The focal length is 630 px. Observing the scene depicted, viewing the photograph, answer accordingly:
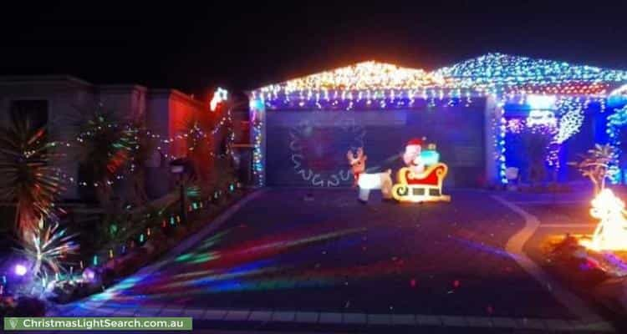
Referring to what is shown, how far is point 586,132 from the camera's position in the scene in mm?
18547

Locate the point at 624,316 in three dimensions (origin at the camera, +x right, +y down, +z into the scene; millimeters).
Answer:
(2868, 1374, 5832)

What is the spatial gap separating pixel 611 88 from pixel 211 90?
13067mm

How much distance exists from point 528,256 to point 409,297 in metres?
2.91

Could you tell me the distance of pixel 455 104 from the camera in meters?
18.5

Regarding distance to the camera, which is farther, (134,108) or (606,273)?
(134,108)

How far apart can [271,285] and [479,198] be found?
944 centimetres

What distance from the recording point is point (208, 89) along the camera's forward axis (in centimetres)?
2364

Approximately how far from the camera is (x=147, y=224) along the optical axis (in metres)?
9.76

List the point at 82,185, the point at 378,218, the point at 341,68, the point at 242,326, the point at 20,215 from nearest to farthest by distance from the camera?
the point at 242,326
the point at 20,215
the point at 378,218
the point at 82,185
the point at 341,68

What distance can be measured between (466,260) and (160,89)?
10863 millimetres

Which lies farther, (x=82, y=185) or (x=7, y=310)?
(x=82, y=185)

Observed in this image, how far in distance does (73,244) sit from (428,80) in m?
11.7

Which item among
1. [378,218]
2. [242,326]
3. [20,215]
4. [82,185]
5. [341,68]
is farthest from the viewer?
[341,68]

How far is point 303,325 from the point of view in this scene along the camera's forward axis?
5.94 meters

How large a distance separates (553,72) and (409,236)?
933cm

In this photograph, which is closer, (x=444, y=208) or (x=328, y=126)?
(x=444, y=208)

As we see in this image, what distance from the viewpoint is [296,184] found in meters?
19.1

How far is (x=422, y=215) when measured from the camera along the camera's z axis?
12539mm

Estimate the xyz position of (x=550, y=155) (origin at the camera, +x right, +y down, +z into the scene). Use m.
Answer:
(6.82, -0.32, 18.23)

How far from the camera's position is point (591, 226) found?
11312 mm

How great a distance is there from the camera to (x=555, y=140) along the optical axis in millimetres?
18203

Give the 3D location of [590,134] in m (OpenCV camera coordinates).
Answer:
(8.14, -0.95, 18.59)
